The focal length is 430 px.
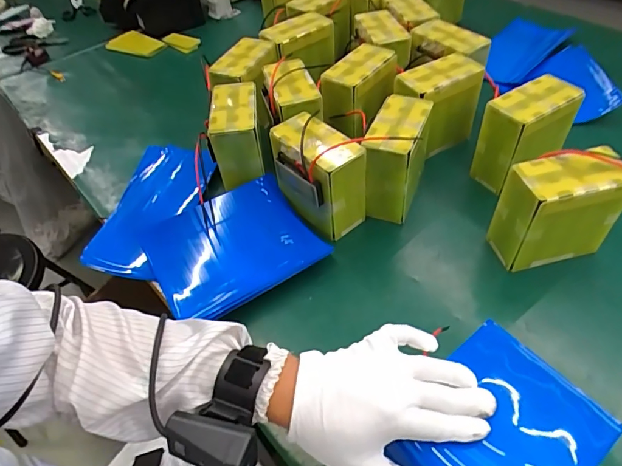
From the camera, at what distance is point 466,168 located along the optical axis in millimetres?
764

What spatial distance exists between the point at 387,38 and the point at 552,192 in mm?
466

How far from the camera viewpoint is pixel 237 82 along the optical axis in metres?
0.758

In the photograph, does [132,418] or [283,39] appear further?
[283,39]

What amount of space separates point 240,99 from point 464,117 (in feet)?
1.353

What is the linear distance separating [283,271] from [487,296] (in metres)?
0.289

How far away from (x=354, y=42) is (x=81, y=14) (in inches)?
36.19

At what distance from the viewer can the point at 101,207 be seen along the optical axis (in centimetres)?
75.5

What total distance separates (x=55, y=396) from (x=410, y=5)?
950mm

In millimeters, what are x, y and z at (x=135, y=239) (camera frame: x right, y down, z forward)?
(-274, 9, 677)

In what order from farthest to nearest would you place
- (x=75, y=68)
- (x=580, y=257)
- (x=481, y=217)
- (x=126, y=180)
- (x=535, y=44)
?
(x=75, y=68), (x=535, y=44), (x=126, y=180), (x=481, y=217), (x=580, y=257)

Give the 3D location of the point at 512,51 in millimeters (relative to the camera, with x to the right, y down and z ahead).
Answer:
(453, -409, 952)

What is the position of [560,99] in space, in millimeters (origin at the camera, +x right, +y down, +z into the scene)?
(378, -203, 639)

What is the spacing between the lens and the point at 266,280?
0.594 meters

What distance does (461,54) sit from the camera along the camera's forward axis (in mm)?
767

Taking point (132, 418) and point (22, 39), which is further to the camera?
point (22, 39)

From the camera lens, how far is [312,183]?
607mm

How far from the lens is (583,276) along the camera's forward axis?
0.590 metres

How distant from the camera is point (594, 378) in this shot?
50.8 cm

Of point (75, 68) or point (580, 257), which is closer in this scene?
point (580, 257)

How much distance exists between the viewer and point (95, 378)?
1.112 ft

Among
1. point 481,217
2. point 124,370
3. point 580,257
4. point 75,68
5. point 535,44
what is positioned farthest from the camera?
point 75,68

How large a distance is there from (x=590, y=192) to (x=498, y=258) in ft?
0.537
